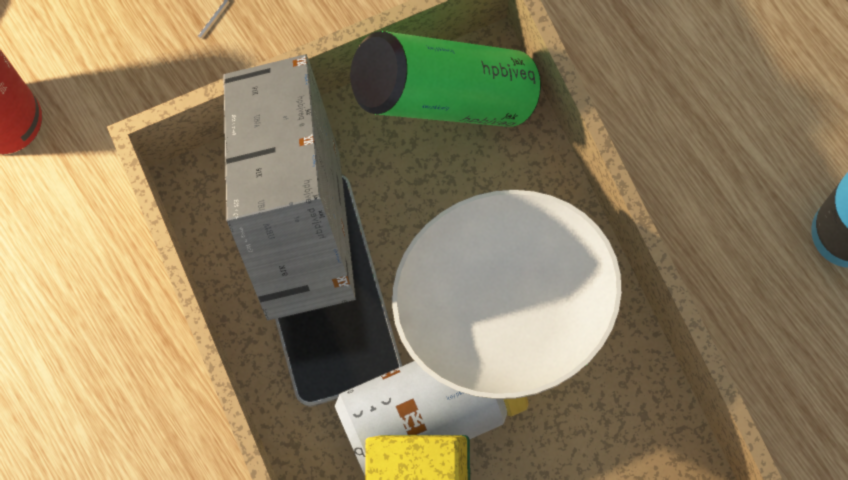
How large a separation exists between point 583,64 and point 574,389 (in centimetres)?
23.7

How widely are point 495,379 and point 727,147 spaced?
25.7 cm

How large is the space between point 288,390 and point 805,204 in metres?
0.381

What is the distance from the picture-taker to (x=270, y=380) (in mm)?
1061

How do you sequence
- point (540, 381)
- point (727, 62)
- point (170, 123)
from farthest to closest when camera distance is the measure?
1. point (727, 62)
2. point (170, 123)
3. point (540, 381)

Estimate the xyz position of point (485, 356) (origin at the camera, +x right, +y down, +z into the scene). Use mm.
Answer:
(39, 75, 999)

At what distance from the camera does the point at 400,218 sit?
42.90 inches

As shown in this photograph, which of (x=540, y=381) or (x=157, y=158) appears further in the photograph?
(x=157, y=158)

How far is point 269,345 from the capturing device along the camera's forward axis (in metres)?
1.067

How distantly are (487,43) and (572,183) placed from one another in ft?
0.397

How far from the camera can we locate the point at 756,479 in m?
0.983

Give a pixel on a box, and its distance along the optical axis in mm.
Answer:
(285, 188), 939 mm

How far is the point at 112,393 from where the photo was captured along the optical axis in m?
1.064

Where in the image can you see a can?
(444, 80)

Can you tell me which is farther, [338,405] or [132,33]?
[132,33]

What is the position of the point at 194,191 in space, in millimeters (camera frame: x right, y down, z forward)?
(-161, -34, 1098)

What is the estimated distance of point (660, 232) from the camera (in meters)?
1.086

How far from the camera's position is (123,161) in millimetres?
1029

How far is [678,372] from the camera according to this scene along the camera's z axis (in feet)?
3.467
